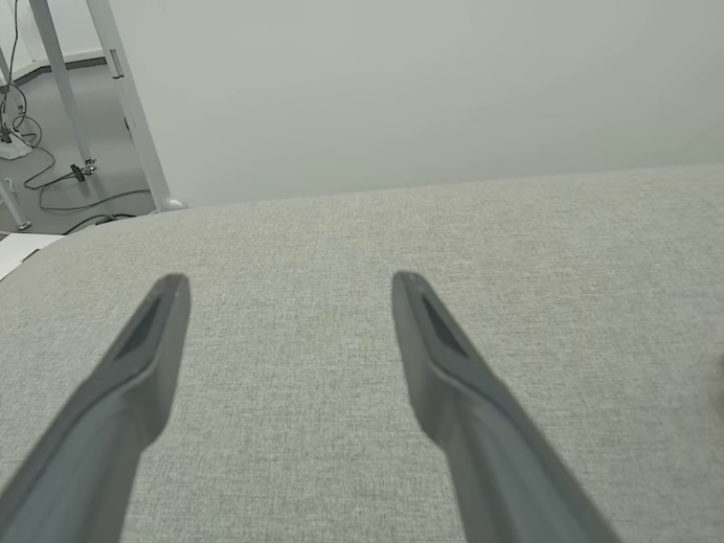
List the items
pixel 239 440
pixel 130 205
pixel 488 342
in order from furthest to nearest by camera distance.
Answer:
pixel 130 205 → pixel 488 342 → pixel 239 440

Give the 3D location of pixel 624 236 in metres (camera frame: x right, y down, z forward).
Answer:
(0.154, -0.021, 0.333)

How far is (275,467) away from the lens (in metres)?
0.218

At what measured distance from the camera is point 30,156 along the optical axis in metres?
1.664

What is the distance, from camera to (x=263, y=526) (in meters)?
0.199

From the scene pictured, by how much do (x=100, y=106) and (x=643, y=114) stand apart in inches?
80.32

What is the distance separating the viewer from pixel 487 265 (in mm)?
319

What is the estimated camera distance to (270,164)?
26.21 inches

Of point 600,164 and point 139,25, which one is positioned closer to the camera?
point 139,25

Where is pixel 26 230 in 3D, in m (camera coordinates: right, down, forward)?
(-0.889, -0.108, 1.222)

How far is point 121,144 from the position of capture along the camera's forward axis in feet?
5.305

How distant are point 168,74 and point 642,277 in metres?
0.547

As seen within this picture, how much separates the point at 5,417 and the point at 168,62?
480 mm

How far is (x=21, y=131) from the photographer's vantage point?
1833 millimetres

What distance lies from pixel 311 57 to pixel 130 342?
1.832ft

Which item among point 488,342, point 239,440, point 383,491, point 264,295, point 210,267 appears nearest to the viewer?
point 383,491

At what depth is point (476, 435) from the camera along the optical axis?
0.078 metres

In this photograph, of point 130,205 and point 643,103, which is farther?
point 130,205

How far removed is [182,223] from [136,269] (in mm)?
77

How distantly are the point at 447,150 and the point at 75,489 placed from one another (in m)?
0.622

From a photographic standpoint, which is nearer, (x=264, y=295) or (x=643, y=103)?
(x=264, y=295)

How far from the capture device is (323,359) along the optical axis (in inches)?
10.41

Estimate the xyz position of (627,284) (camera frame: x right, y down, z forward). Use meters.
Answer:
(0.137, 0.006, 0.295)
